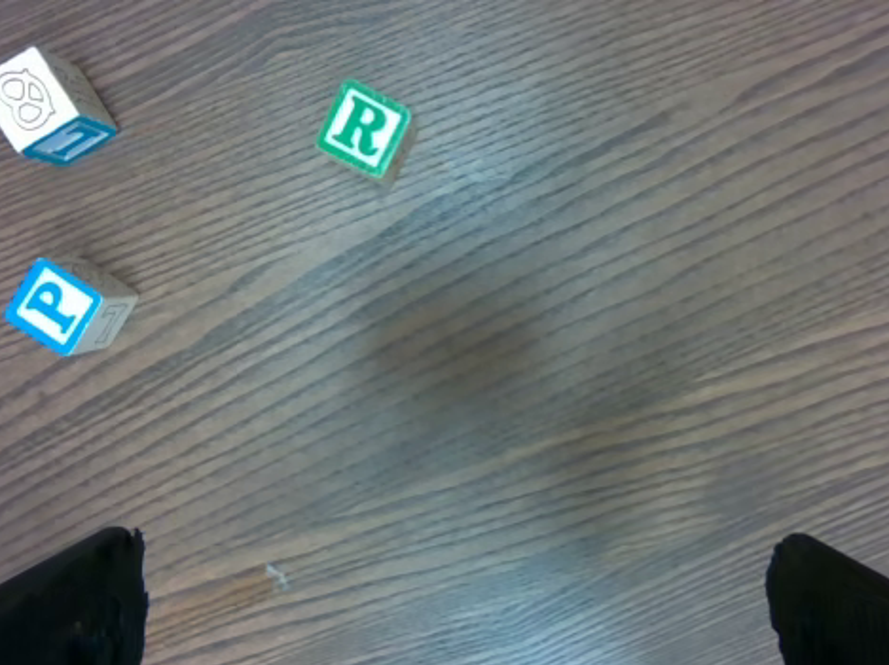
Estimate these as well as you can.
Query: Jaw opening for the white-faced cube at (35, 91)? I need it in meters.
Result: 0.037
Query: Camera-to-white-faced cube at (35, 91) range? I need it in meters.
Result: 0.232
